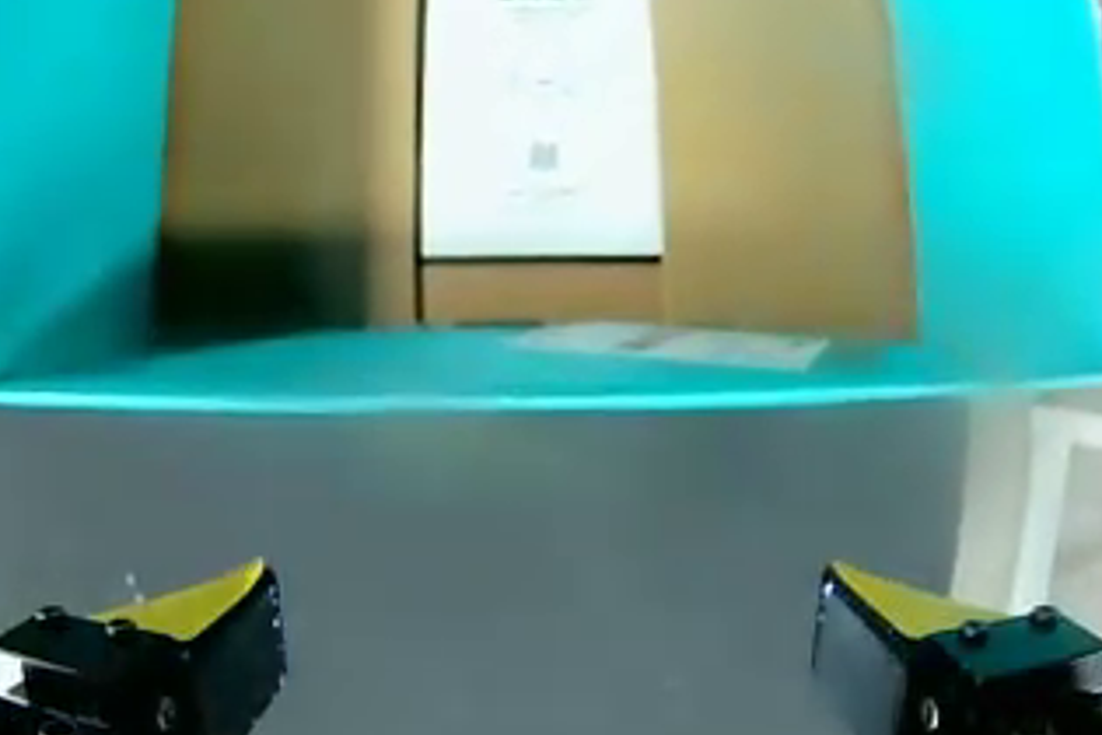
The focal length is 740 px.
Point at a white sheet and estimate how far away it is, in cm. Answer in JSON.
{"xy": [544, 99], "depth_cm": 34.8}
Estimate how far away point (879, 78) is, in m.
0.347
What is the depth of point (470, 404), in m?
0.193
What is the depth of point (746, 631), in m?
0.354
